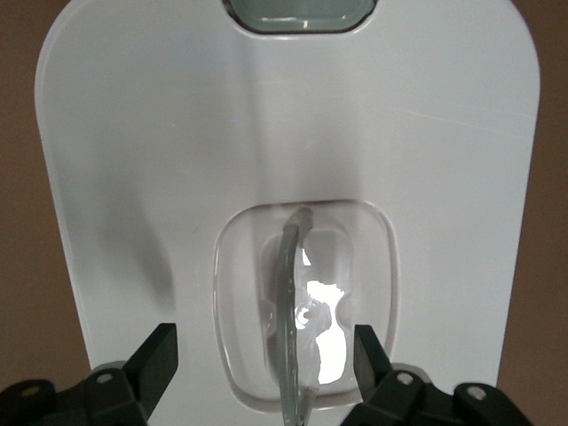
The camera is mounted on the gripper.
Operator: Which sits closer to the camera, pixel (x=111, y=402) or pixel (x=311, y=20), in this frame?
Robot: pixel (x=111, y=402)
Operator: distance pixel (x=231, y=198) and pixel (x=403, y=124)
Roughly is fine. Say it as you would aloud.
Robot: nine centimetres
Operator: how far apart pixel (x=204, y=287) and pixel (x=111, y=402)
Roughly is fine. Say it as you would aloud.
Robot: nine centimetres
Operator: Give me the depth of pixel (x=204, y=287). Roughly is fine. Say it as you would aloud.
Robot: eighteen centimetres
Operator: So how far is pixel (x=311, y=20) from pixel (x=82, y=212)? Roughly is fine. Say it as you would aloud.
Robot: thirteen centimetres
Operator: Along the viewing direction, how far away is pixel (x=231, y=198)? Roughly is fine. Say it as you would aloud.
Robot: sixteen centimetres
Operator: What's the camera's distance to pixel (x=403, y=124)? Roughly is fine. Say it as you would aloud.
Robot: sixteen centimetres
